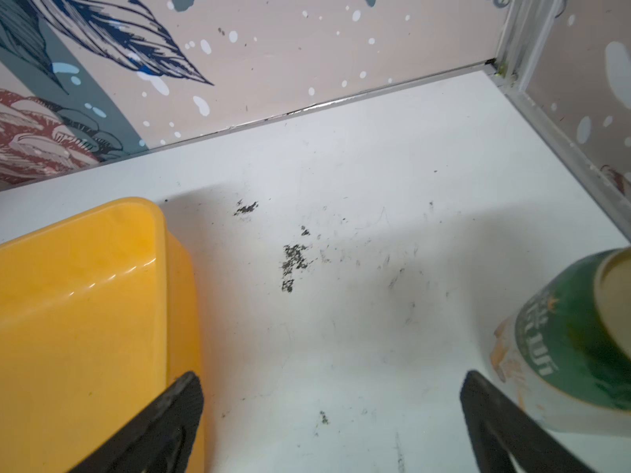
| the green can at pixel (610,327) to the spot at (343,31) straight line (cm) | 39 |
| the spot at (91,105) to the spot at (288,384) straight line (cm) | 45 |
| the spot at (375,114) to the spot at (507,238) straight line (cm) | 22 |
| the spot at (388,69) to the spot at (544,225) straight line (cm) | 29 |
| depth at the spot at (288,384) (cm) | 21 |
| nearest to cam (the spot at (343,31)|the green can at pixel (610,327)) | green can at pixel (610,327) |
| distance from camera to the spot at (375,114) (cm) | 35 |
